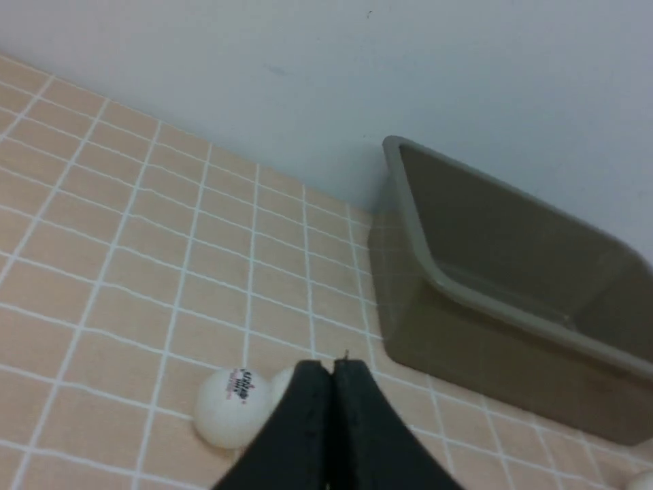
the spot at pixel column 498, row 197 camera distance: 0.568 m.
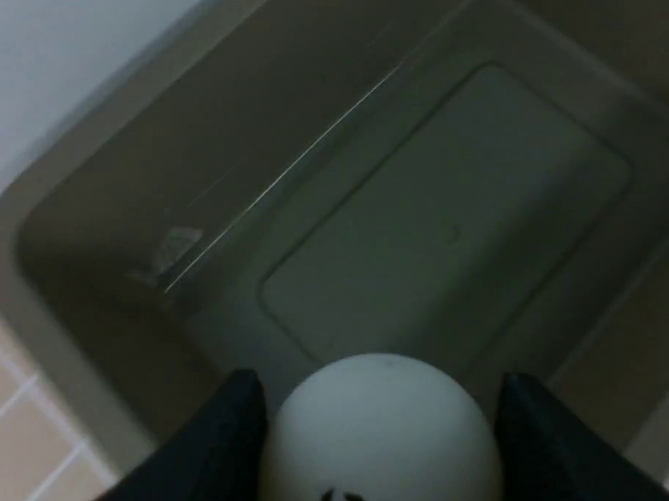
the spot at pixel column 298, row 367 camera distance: 0.296 m.
